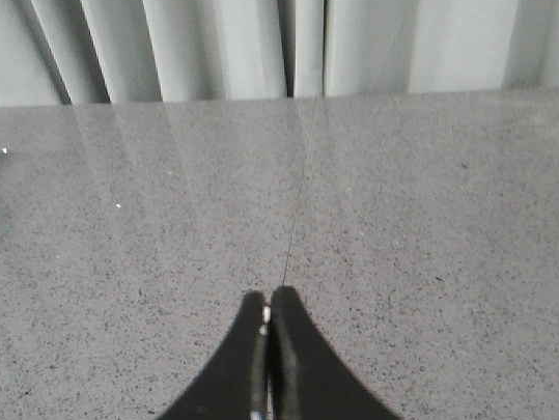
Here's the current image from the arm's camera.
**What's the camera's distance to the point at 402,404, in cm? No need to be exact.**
Estimated at 33 cm.

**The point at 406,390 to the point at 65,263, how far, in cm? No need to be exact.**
They're about 32 cm apart.

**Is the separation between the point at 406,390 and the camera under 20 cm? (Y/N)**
N

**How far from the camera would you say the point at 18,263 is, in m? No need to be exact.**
The point at 18,263 sits about 0.48 m away.

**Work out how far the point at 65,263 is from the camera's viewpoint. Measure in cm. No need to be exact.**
Close to 47 cm.

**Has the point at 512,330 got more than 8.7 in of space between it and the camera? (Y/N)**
Y

